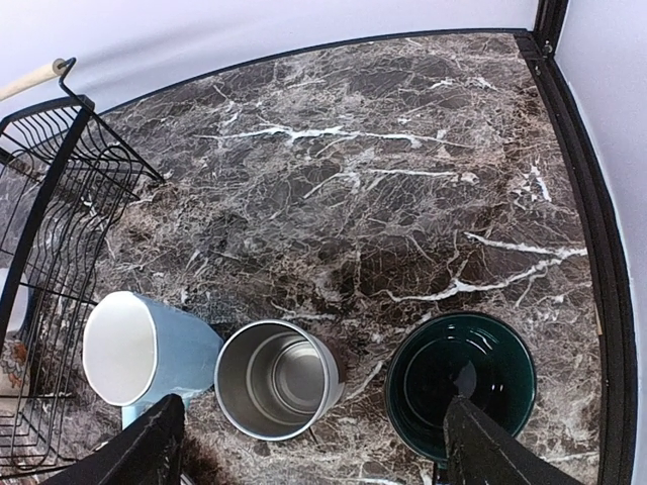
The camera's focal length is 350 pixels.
In standard image pixel coordinates, would the check x(the dark green mug) > x(the cup) pass? yes
Does the left half of the photo contain more or less of the cup than the right half? more
Which side edge of the image is the dark green mug not close to, right or left? left
